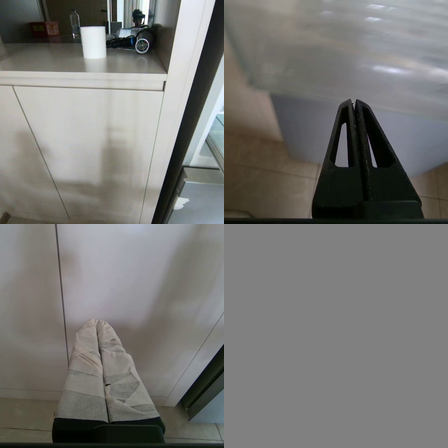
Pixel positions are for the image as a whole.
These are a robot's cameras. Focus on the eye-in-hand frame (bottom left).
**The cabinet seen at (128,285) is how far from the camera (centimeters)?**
52.8 cm.

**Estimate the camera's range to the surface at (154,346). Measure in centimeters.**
71.0 cm.

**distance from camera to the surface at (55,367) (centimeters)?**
77.7 cm.

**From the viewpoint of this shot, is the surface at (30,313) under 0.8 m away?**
Yes.

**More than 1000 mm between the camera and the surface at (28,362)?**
No.

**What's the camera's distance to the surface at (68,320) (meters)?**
0.599 m.

